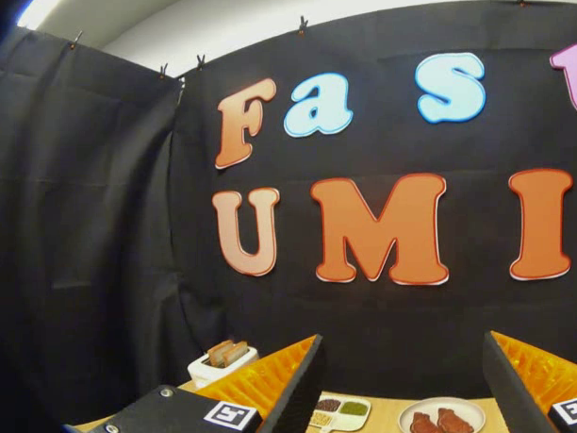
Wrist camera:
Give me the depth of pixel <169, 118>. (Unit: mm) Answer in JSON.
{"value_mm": 1240}
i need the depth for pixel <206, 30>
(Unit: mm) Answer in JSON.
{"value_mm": 1455}
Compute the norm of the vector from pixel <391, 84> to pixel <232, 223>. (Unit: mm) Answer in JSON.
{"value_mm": 688}
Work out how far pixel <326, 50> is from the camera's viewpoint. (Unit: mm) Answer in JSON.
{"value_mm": 894}
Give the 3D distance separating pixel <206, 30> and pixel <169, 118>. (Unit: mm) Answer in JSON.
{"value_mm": 748}
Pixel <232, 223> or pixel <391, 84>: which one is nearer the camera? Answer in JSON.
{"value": "pixel <391, 84>"}
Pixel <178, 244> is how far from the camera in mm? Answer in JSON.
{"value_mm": 1181}
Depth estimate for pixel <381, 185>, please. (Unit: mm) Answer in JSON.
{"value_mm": 749}
